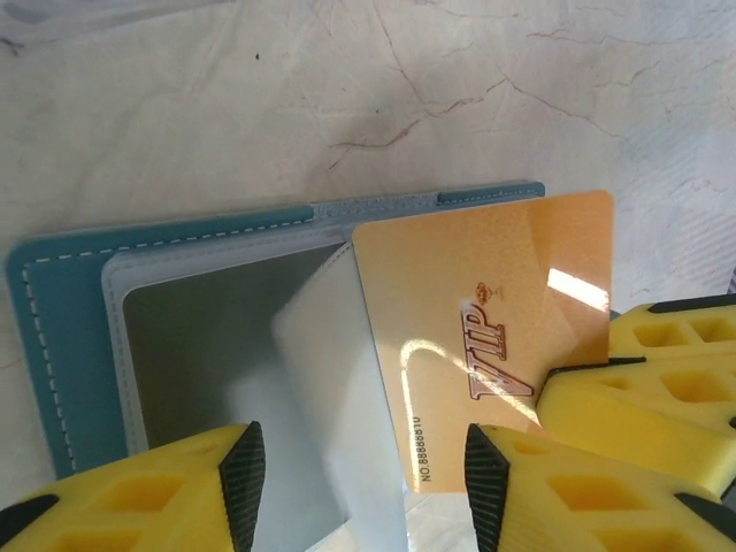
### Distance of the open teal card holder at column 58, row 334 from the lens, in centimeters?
8.0

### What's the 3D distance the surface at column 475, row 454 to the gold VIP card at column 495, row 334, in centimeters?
3.0

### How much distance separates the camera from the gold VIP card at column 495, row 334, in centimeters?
10.6

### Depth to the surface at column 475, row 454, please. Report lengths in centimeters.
8.7

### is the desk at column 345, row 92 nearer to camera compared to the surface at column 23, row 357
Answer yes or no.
no

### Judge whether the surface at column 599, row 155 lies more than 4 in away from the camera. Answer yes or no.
yes

